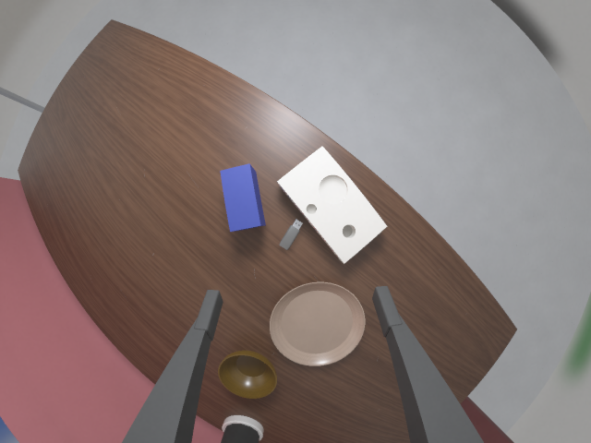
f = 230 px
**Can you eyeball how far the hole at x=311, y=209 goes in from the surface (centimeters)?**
~0.9 centimetres.

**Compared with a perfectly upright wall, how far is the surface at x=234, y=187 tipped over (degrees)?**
~90°.

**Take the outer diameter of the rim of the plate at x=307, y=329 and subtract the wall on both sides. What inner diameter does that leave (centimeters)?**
~15.2 centimetres.

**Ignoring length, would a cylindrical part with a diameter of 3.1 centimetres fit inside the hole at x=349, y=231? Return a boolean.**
False

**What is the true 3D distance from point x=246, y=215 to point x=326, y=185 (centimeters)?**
~12.3 centimetres.

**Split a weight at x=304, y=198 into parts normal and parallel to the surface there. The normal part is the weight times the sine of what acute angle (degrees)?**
~89°.

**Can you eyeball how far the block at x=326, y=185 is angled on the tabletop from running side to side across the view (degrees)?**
~51°.

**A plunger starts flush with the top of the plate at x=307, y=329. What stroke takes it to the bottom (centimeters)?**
~1.4 centimetres.

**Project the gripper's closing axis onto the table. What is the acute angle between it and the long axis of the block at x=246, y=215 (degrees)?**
~80°.

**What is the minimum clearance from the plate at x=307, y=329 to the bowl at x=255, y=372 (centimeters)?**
~2.4 centimetres.

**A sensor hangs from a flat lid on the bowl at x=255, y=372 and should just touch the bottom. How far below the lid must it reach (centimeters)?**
~3.8 centimetres.

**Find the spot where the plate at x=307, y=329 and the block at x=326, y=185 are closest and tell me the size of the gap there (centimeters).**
~3.6 centimetres.

